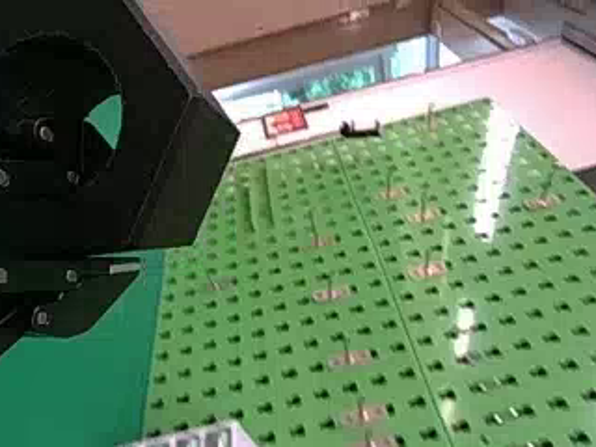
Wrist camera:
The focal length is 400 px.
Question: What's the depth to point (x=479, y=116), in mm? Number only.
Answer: 1152

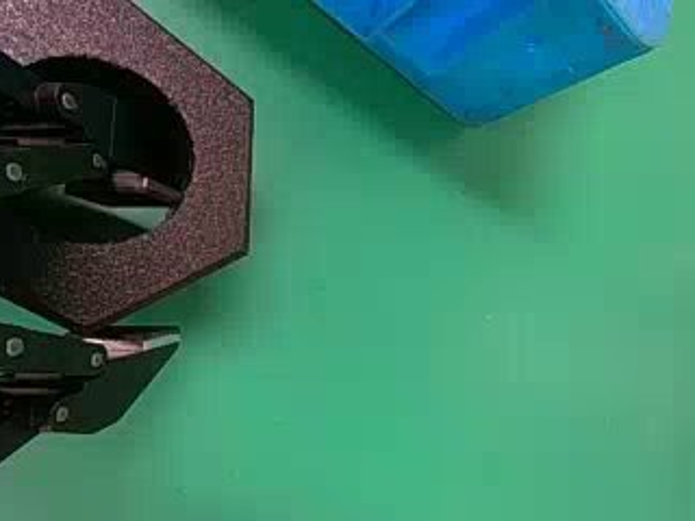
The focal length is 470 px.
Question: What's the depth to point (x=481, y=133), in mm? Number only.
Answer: 254

